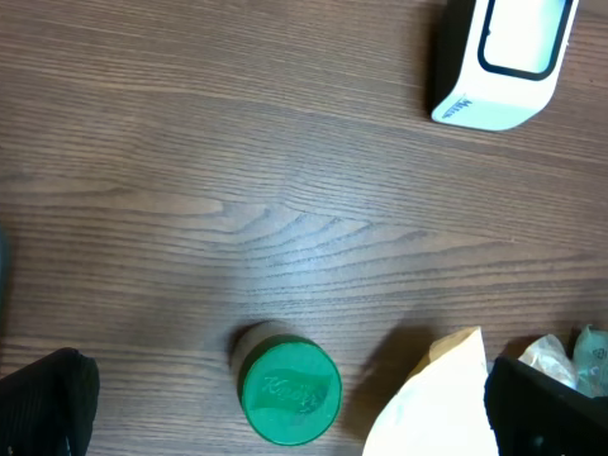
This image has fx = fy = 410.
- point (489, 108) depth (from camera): 36.0 centimeters
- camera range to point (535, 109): 35.7 centimeters
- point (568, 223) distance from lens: 42.2 centimeters
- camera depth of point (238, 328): 33.5 centimeters
